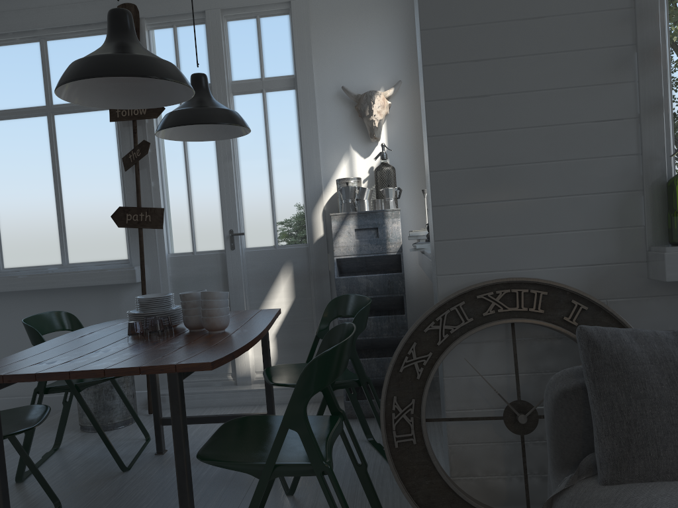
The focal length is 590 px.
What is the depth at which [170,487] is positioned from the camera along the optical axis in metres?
3.34

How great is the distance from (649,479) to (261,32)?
172 inches

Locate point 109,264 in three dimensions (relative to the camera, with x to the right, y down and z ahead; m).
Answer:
(-2.01, 0.00, 5.15)

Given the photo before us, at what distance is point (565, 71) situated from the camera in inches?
95.4

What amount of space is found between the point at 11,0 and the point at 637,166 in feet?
16.9

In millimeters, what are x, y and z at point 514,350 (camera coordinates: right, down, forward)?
(725, 356, 2422)

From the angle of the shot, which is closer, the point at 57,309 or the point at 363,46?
the point at 363,46

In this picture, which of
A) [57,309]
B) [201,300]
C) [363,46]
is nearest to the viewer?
[201,300]

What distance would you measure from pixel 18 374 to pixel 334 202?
3044 millimetres

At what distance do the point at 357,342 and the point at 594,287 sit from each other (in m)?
2.17

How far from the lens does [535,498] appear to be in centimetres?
254

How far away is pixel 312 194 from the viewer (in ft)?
16.0

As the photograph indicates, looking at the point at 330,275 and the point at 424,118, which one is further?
the point at 330,275

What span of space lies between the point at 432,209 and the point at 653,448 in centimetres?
121

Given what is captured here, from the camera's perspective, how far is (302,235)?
16.4ft

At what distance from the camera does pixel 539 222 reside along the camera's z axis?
2.47 metres

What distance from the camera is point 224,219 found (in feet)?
16.3

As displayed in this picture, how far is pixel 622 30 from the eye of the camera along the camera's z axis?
2.39 metres

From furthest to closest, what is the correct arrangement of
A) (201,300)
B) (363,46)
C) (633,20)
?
(363,46), (201,300), (633,20)

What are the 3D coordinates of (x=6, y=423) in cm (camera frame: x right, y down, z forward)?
(-162, 77, 287)

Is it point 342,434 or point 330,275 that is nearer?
point 342,434

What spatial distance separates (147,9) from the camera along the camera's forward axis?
194 inches

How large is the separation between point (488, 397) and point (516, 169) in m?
0.98
